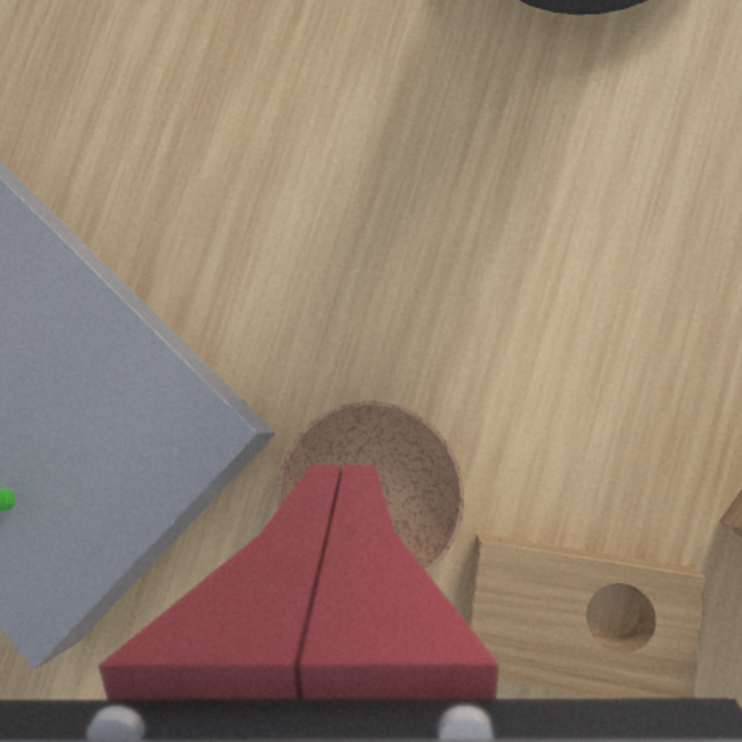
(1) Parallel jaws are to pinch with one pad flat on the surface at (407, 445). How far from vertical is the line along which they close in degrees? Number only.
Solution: 0
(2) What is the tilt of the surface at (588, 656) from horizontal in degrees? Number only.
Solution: 0
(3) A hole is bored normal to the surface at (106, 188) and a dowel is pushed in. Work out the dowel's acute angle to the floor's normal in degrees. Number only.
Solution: 0
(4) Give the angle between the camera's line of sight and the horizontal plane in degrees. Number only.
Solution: 81
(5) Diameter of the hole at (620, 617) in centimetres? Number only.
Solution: 2
